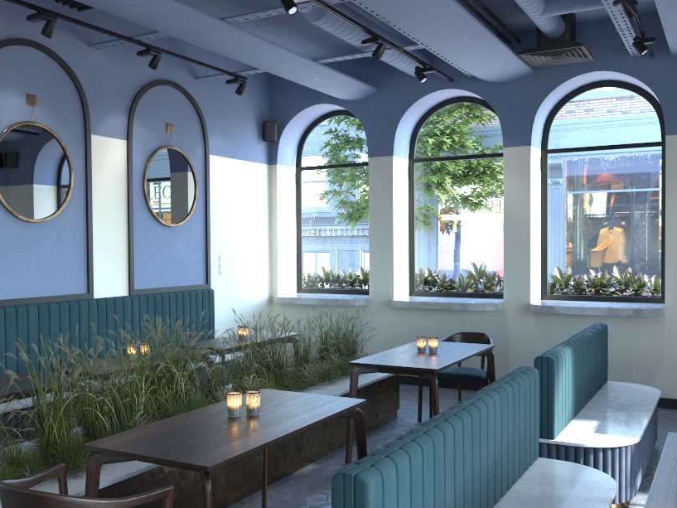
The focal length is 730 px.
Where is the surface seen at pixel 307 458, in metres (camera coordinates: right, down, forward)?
(-0.23, 1.51, 5.41)

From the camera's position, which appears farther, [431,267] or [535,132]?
[431,267]

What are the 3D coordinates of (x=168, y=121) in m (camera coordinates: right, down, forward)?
(-1.80, -1.40, 7.73)

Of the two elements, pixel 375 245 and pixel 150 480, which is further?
pixel 375 245

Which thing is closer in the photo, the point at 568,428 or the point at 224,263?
the point at 568,428

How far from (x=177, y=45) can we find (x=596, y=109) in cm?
458

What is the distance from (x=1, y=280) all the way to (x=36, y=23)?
7.28 ft

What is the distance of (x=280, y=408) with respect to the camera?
389 centimetres

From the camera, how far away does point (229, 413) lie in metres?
3.70

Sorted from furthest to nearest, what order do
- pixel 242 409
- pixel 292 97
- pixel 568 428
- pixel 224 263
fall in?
pixel 292 97, pixel 224 263, pixel 568 428, pixel 242 409

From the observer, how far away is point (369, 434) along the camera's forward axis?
6310 mm

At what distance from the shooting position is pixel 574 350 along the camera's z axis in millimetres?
5018

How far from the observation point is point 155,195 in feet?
24.7

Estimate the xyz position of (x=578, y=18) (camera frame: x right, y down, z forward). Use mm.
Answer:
(2421, -2373, 7564)

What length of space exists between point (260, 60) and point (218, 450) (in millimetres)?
4678

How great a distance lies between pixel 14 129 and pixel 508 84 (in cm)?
502

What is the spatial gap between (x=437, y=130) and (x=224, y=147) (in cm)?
257

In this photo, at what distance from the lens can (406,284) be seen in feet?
29.7

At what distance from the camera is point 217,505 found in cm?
444

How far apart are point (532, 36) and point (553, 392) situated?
4766mm

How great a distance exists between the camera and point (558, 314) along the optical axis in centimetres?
784

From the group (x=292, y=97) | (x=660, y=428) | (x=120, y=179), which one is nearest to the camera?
(x=660, y=428)

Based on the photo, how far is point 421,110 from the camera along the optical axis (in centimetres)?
886
